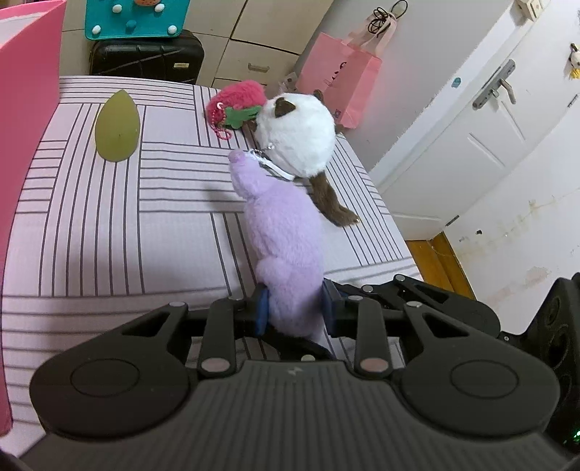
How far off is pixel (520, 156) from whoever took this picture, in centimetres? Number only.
99.0
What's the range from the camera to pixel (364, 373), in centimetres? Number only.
5.4
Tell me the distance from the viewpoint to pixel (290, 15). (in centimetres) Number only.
81.3
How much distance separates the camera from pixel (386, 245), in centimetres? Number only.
27.0
